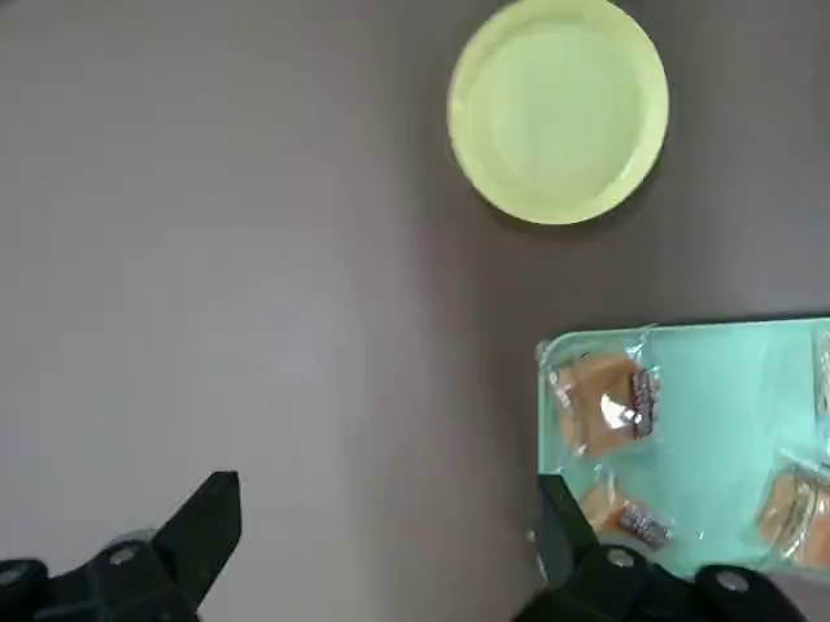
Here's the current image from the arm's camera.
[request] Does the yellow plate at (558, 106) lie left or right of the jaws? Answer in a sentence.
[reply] To reach the yellow plate at (558, 106), the hand has to go right.
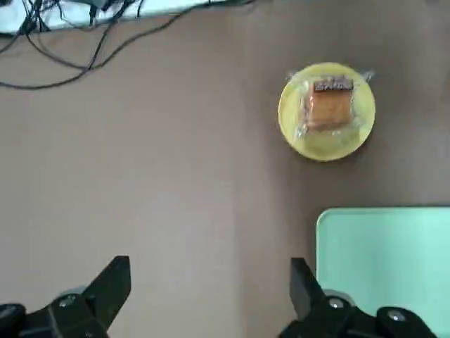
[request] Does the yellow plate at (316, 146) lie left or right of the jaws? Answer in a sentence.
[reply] To reach the yellow plate at (316, 146), the hand has to go right.
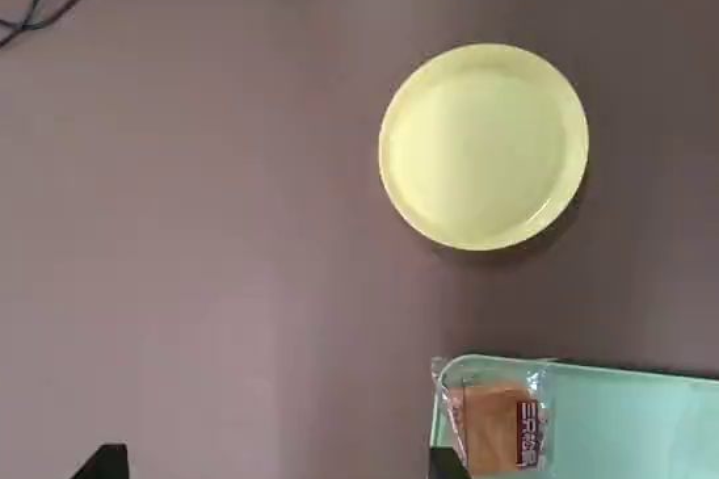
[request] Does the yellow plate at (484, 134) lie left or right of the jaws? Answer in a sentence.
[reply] To reach the yellow plate at (484, 134), the hand has to go right.
